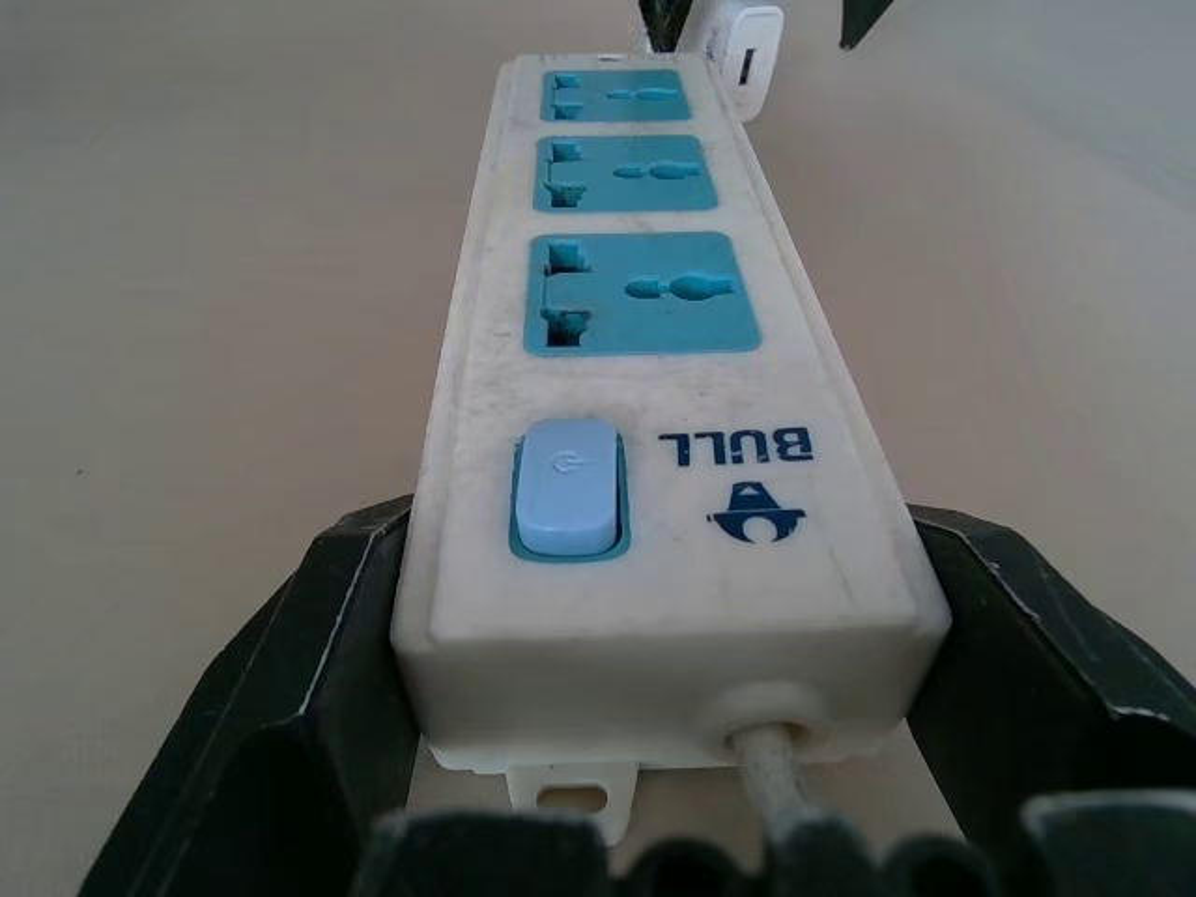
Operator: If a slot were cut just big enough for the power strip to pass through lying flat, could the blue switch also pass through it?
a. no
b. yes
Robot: b.
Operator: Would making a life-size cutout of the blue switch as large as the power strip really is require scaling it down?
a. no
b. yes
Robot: a.
